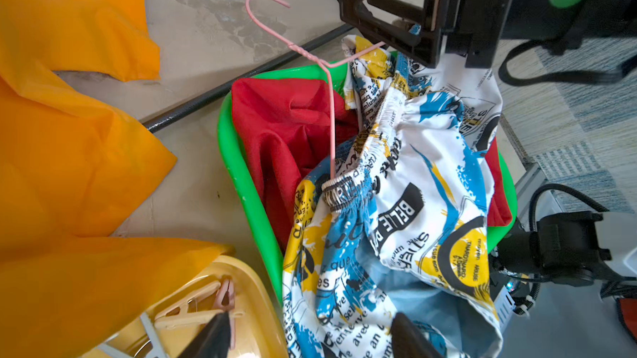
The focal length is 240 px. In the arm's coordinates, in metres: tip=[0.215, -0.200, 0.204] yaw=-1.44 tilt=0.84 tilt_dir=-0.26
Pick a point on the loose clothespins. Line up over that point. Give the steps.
Loose clothespins: pixel (190, 319)
Spot straight below the gripper: (256, 272)
Offset right in the picture ≈ -0.048 m
Offset up in the picture ≈ -0.040 m
Picture right, in the arm's axes = (cos(yaw), sin(yaw)) = (cos(-1.44), sin(-1.44)) = (0.130, -0.991)
Picture up, in the arm's axes = (-sin(yaw), cos(yaw)) = (0.991, 0.130)
Move = offset right × picture right + offset up × picture up = -0.048 × (0.130, -0.991) + (-0.040) × (0.991, 0.130) = (-0.046, 0.042) m
New position = tip + move = (0.215, -0.200) + (-0.046, 0.042) = (0.169, -0.158) m
Length of the move = √((-0.046)² + 0.042²) = 0.062 m
Lined up before moving (within 0.02 m)? 0.062 ≥ 0.02, so no
